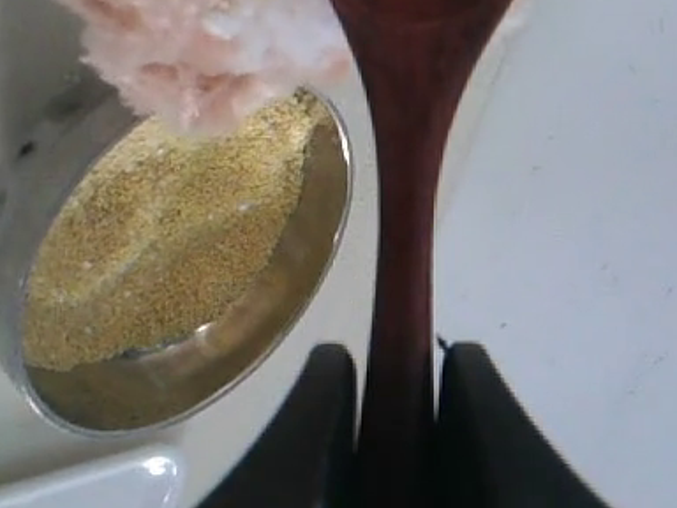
In the real scene, the wooden spoon near (408, 108) and the millet near (161, 233) are separated by 210 mm, point to point.
The z-distance from the camera to the wooden spoon near (408, 108) is 118 mm.
The distance from the camera to the millet near (161, 233) is 315 mm.
Measured from the camera, the farther of the spot at (402, 427) and the spot at (41, 152) is the spot at (41, 152).
